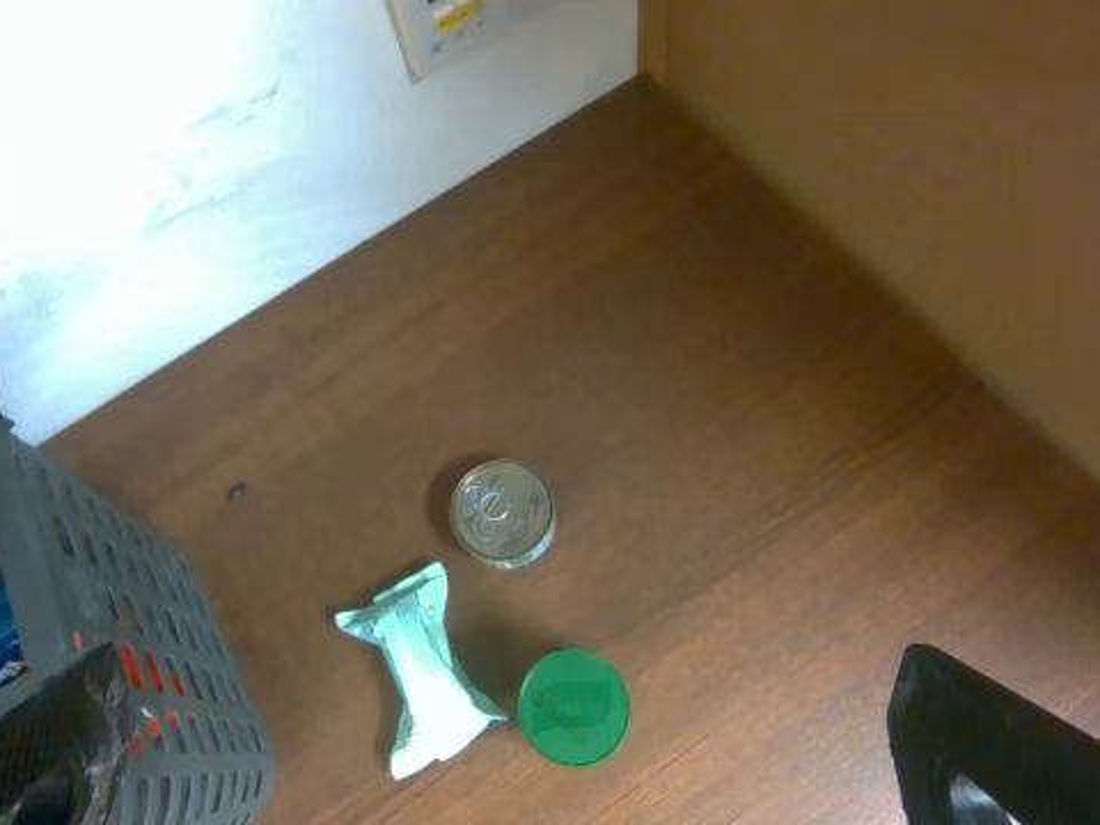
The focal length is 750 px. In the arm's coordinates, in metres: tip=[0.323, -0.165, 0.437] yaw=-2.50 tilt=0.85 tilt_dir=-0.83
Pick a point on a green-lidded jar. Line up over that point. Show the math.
Green-lidded jar: at (576, 695)
Spot straight below the gripper: (587, 724)
Error right in the image ≈ -0.006 m
Error up in the image ≈ 0.016 m
Image right, in the arm's axes = (cos(yaw), sin(yaw)) = (cos(-2.50), sin(-2.50)) = (-0.801, -0.598)
Image up, in the arm's axes = (-sin(yaw), cos(yaw)) = (0.598, -0.801)
Move = error right * image right + error up * image up = -0.006 * (-0.801, -0.598) + 0.016 * (0.598, -0.801) = (0.014, -0.009) m
Target = tip + move = (0.323, -0.165) + (0.014, -0.009) = (0.337, -0.174) m
Distance to move = sqrt(0.014^2 + (-0.009)^2) = 0.017 m
Lined up already (within 0.02 m)? 0.017 < 0.02, so yes
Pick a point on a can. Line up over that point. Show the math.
Can: at (505, 507)
Spot straight below the gripper: (587, 724)
Error right in the image ≈ -0.056 m
Error up in the image ≈ 0.145 m
Image right, in the arm's axes = (cos(yaw), sin(yaw)) = (cos(-2.50), sin(-2.50)) = (-0.801, -0.598)
Image up, in the arm's axes = (-sin(yaw), cos(yaw)) = (0.598, -0.801)
Move = error right * image right + error up * image up = -0.056 * (-0.801, -0.598) + 0.145 * (0.598, -0.801) = (0.132, -0.083) m
Target = tip + move = (0.323, -0.165) + (0.132, -0.083) = (0.455, -0.248) m
Distance to move = sqrt(0.132^2 + (-0.083)^2) = 0.156 m
Lined up already (within 0.02 m)? 0.156 >= 0.02, so no
